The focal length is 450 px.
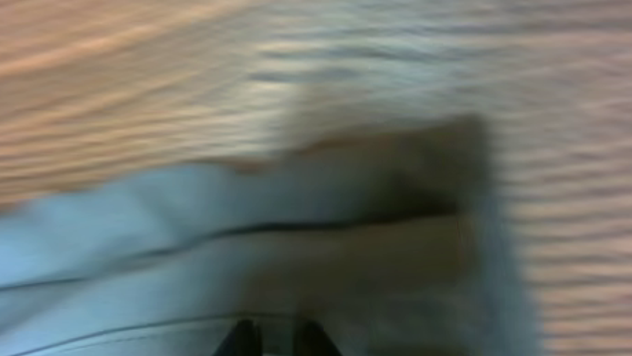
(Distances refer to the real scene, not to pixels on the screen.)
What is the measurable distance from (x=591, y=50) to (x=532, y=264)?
4.9 centimetres

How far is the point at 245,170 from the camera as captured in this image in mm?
113

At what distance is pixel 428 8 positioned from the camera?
10.7 centimetres

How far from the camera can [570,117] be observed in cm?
10.5

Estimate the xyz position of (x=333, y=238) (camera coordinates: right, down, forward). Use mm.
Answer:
(4, 15, 111)

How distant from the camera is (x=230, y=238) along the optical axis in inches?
4.46

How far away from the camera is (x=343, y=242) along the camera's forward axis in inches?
4.35

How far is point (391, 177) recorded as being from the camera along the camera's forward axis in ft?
0.36

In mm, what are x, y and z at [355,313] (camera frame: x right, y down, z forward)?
(10, 33, 111)

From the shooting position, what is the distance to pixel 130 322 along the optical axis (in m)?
0.12

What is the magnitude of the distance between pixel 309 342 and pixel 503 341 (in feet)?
0.17

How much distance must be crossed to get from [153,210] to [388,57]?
7.1 centimetres

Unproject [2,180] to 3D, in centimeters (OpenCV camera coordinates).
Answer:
(-9.0, 0.1, 12.0)

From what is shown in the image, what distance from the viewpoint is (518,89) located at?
4.15 inches

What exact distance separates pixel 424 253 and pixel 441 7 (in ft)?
0.19

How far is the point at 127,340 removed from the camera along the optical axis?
0.381ft

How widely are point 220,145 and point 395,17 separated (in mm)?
53

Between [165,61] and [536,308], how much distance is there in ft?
0.35
